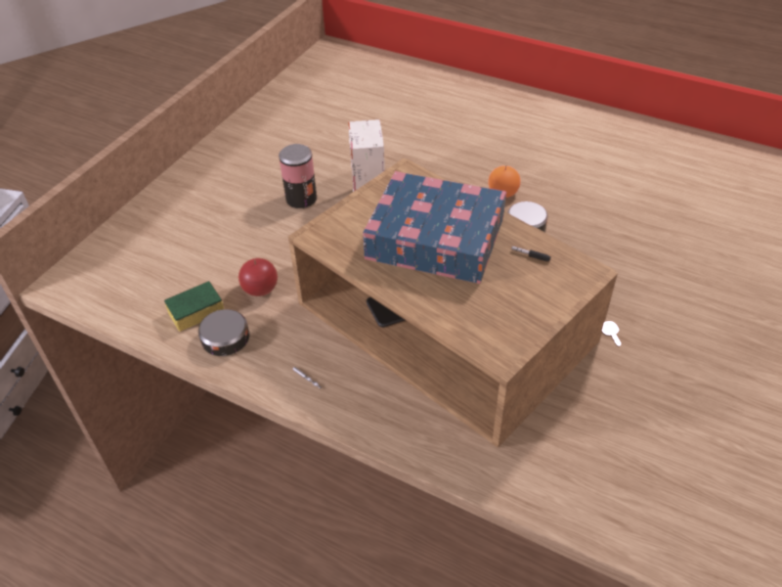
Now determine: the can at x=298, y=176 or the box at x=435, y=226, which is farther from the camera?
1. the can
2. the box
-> 1
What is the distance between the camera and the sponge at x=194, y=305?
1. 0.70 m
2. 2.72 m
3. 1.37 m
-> 3
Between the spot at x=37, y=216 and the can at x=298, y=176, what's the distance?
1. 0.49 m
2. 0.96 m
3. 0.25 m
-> 1
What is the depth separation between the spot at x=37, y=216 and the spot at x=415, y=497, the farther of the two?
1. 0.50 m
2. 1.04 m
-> 1
